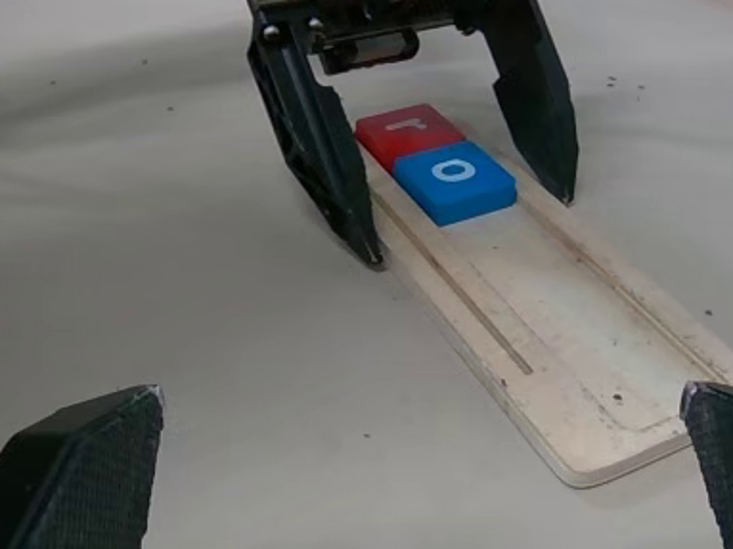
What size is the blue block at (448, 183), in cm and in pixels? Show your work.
Real size ≈ 3.3 cm
Endpoints: (410, 195), (502, 168)
Size in the image = √((502 − 410)² + (195 − 168)²) = 96 px
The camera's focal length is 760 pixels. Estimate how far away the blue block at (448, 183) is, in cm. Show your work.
Distance from the camera = focal length × real size / size in the image = 760 × 3.3 / 96 = 26.1 cm
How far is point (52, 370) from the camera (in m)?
0.20
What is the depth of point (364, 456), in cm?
17.5
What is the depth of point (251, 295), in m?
0.22
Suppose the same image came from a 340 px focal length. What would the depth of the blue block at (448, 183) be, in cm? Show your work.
Distance from the camera = focal length × real size / size in the image = 340 × 3.3 / 96 = 11.7 cm
